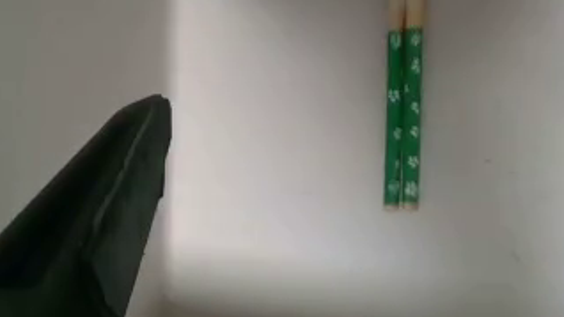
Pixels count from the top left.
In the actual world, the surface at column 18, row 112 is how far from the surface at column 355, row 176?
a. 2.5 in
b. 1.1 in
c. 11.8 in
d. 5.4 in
d.
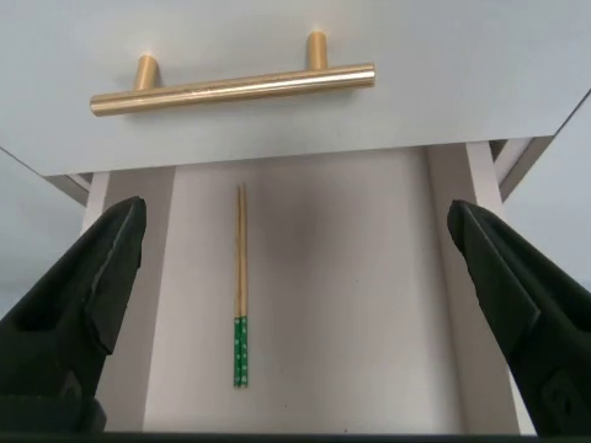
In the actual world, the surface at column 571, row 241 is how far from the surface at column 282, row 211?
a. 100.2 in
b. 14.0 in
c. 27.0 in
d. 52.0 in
b.
